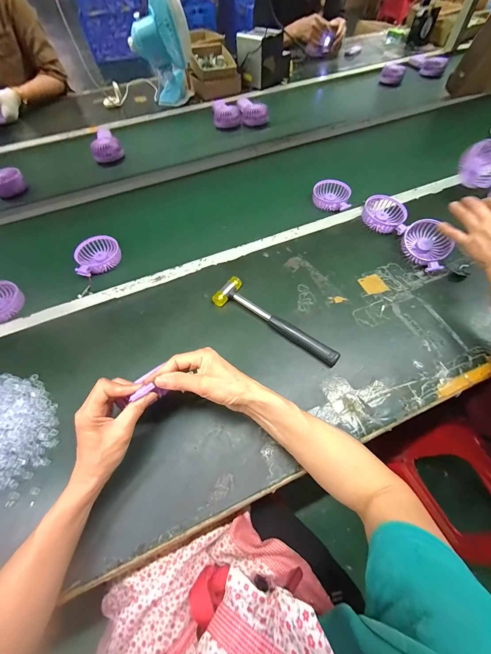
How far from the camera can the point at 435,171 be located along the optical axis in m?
0.719

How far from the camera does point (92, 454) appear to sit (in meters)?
0.304

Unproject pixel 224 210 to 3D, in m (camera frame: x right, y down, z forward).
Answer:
(-0.056, -0.306, 0.716)

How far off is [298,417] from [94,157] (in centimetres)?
93.6

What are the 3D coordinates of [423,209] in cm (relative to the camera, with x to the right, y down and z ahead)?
(40.5, -26.7, 62.0)

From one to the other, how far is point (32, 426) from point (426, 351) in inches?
24.74

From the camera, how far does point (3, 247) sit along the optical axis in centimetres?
71.7

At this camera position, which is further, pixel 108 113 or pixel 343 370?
pixel 108 113

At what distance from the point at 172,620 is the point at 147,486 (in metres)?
0.174

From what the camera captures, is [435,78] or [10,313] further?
[435,78]

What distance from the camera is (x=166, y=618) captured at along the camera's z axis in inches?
14.02

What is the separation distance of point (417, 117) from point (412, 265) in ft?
2.166

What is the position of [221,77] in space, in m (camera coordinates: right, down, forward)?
(-0.088, -0.934, 1.018)

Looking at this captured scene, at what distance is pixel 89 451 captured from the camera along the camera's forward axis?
0.305 metres

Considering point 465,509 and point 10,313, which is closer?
point 10,313

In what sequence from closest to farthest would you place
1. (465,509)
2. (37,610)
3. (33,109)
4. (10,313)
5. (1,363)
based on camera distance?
(37,610), (1,363), (10,313), (465,509), (33,109)

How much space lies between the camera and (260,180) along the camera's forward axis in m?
0.759

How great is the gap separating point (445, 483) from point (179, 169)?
1.331 metres

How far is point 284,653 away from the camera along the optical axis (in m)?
0.209

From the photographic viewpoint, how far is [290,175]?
0.768 metres

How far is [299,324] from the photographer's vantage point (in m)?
0.491

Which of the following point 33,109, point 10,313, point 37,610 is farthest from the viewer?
point 33,109

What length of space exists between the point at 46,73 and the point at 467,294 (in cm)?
158.8
